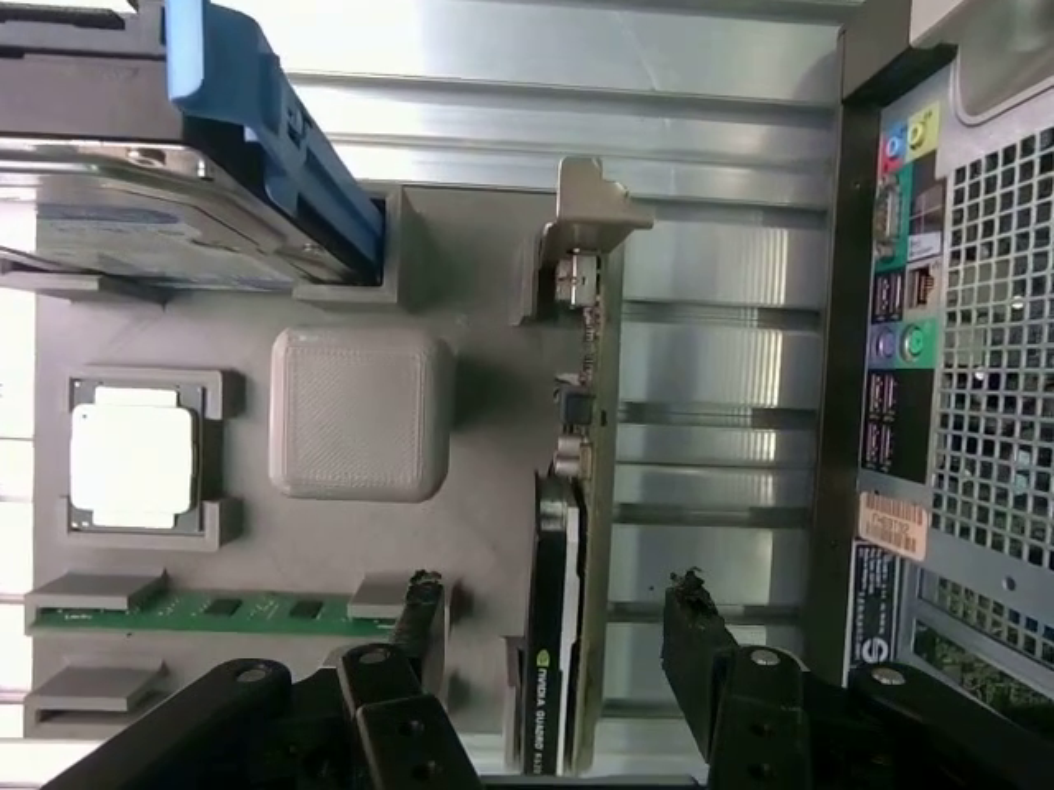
[INFO] distance the pale metal bracket at (592, 216) to the green memory stick at (216, 611) (inches): 7.7
[INFO] the rounded square grey block - width (inches): 1.2
[INFO] which farther the green memory stick vs the rounded square grey block: green memory stick
